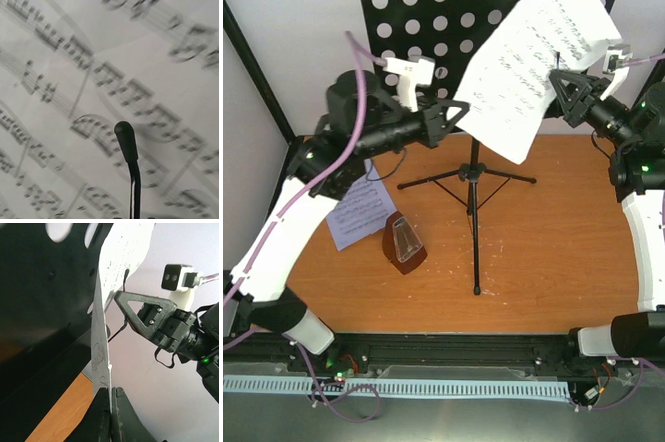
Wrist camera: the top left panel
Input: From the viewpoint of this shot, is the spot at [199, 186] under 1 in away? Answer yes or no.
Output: No
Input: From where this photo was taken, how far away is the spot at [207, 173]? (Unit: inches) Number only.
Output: 3.5
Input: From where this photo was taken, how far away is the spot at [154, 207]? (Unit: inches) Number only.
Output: 4.1
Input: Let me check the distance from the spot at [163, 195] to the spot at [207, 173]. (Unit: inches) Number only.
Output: 0.8
